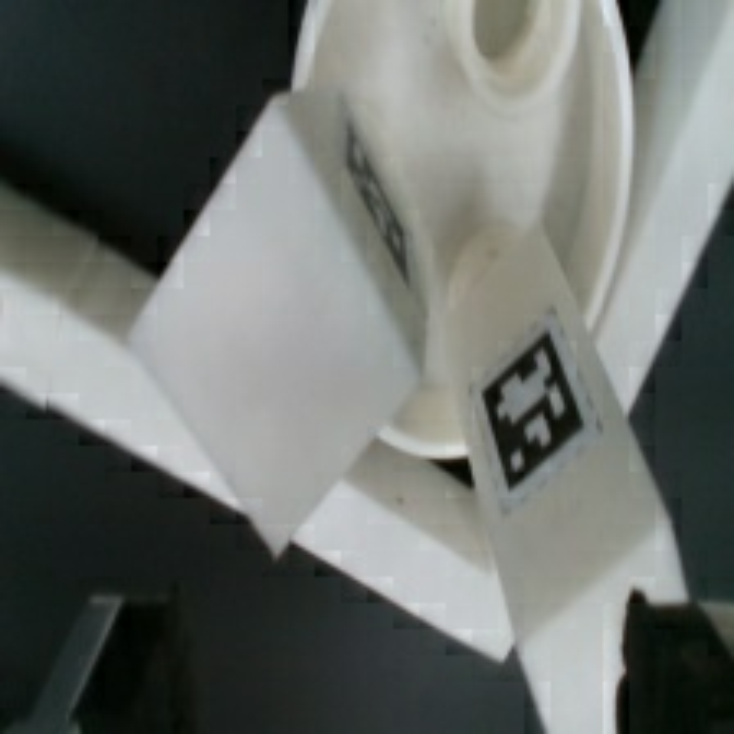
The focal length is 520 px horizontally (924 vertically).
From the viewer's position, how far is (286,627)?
0.750 ft

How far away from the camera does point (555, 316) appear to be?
0.460 feet

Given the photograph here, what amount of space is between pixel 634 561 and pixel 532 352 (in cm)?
4.1

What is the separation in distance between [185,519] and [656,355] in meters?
0.191

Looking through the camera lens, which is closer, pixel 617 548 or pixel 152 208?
pixel 617 548

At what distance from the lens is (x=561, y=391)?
0.432 ft

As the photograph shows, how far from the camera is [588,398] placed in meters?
0.128

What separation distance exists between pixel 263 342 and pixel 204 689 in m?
0.181

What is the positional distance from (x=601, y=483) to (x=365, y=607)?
0.434ft

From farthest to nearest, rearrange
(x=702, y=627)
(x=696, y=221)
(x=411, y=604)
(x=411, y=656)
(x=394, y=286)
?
(x=411, y=656), (x=411, y=604), (x=696, y=221), (x=394, y=286), (x=702, y=627)

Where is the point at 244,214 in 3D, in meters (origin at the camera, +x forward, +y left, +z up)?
(0.080, 0.020, 0.013)

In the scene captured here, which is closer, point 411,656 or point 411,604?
point 411,604

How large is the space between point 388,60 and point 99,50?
0.286 feet

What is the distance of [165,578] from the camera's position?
215 millimetres

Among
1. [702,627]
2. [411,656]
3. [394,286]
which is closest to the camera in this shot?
[702,627]

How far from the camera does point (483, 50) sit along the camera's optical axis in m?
0.159

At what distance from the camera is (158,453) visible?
0.532ft

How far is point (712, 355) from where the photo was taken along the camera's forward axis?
208 mm

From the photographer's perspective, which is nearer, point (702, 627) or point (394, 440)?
point (702, 627)

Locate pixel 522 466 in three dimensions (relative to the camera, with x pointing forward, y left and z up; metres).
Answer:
(0.131, -0.038, -0.015)

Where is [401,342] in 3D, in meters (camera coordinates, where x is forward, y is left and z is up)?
(0.087, -0.005, 0.002)

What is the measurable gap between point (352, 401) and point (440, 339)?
3.75 inches

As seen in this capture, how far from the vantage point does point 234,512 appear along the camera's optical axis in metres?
0.209
